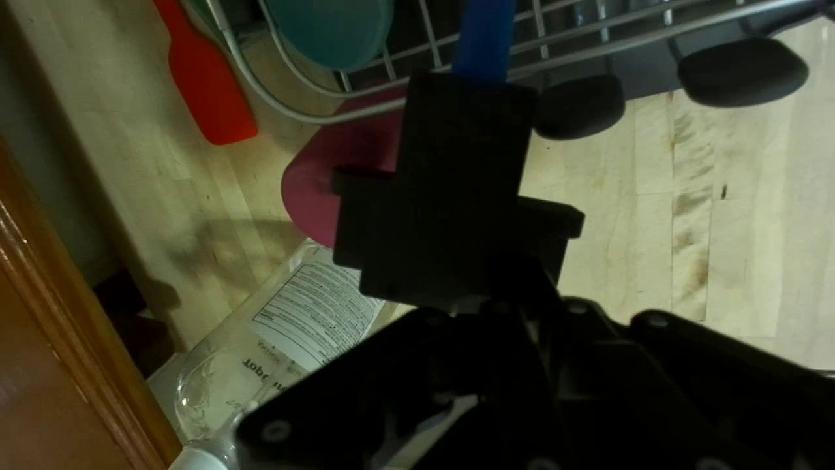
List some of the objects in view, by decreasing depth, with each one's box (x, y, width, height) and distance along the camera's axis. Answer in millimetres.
1. red spatula: [153, 0, 105, 145]; 383 mm
2. clear plastic bottle: [175, 240, 218, 229]; 328 mm

